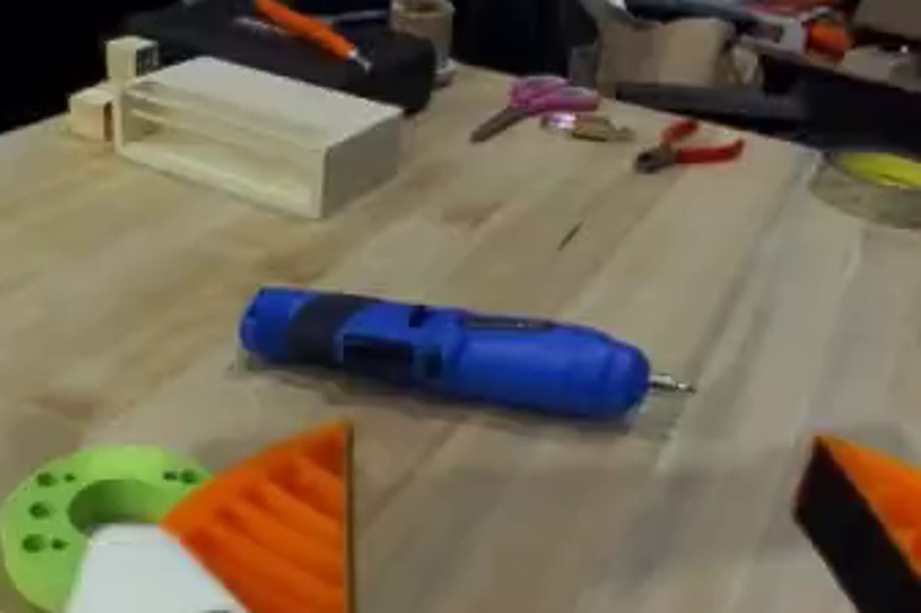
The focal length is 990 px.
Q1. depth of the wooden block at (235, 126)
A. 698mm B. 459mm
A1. A

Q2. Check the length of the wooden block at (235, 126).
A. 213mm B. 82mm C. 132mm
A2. A

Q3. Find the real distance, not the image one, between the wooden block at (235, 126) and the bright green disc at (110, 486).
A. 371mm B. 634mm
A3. A

